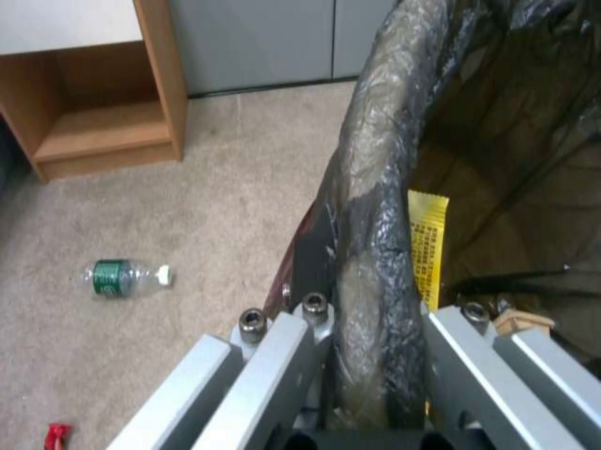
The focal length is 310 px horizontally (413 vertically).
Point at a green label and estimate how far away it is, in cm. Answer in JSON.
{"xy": [107, 269], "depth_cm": 61.7}
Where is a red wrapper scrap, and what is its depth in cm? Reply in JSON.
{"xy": [57, 430], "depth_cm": 48.3}
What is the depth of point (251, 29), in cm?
103.5
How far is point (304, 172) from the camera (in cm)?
86.7
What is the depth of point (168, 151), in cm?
90.2
